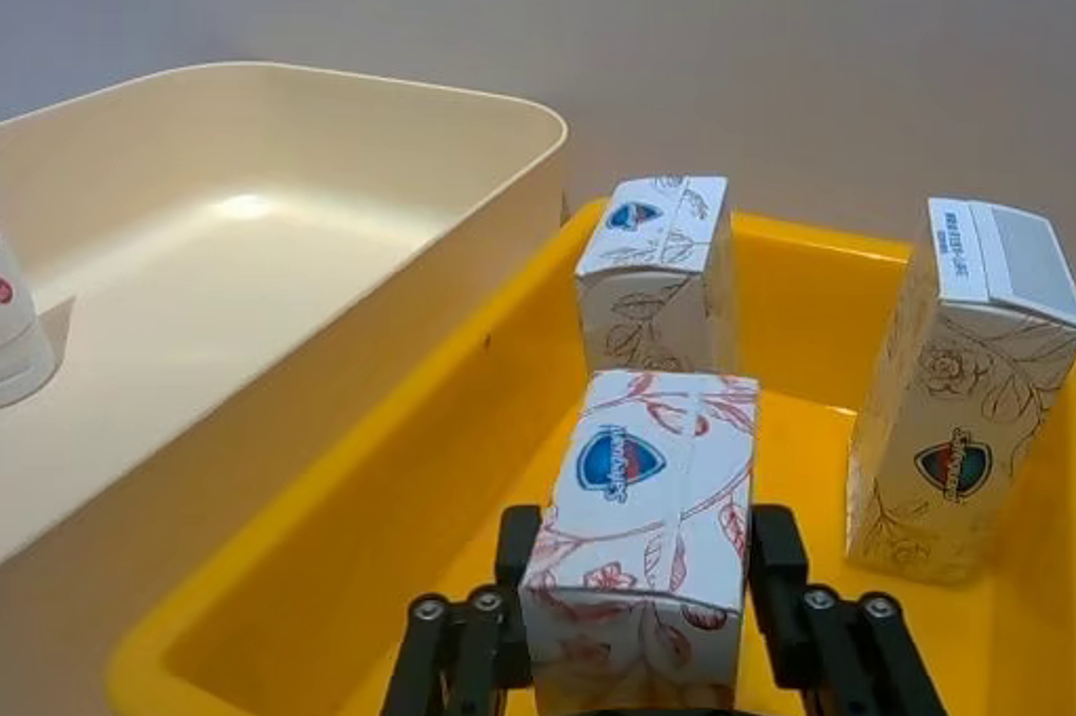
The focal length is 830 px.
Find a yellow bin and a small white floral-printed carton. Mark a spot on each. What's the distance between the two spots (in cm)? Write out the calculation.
Yellow bin: pixel (249, 679), depth ≈ 18.0 cm
Small white floral-printed carton: pixel (988, 329), depth ≈ 19.8 cm
Difference across the image ≈ 18.7 cm
Depth difference = 19.8 − 18.0 = 1.8 cm
Total distance = √(difference across the image² + depth difference²) = √(18.7² + 1.8²) = 18.8 cm
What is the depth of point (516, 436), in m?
0.283
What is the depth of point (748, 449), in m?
0.156
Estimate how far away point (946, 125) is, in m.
0.321
